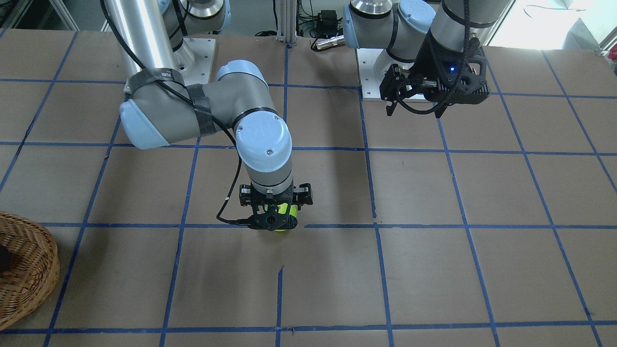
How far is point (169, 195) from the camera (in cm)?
88.0
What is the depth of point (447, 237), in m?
0.859
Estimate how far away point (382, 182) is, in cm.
93.1
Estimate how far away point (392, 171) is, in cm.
94.6
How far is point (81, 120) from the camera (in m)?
0.987
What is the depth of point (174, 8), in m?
0.911
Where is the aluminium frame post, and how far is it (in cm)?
(287, 9), 108.7 cm
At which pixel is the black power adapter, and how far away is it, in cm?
(328, 17), 221.8 cm
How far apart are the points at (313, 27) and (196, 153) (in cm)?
162.6
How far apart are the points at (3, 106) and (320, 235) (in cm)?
101.0
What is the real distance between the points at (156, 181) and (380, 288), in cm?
63.9
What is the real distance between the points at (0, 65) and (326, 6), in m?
1.874
